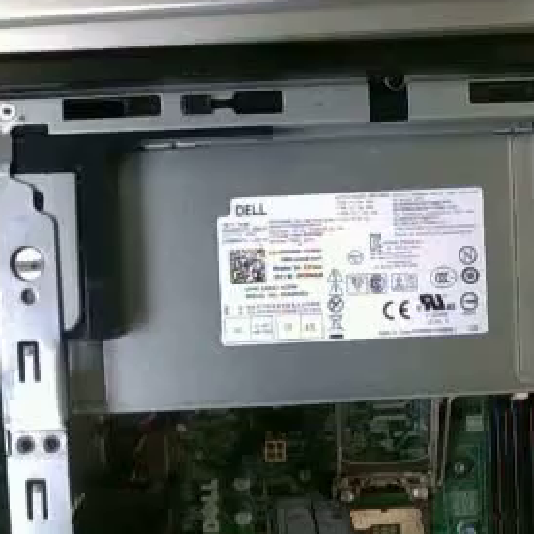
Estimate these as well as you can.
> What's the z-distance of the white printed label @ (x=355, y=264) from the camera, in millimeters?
About 223 millimeters.
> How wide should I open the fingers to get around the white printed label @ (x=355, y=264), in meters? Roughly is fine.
0.04 meters or so.
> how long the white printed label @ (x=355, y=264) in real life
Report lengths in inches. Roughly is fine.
That's around 3 inches.
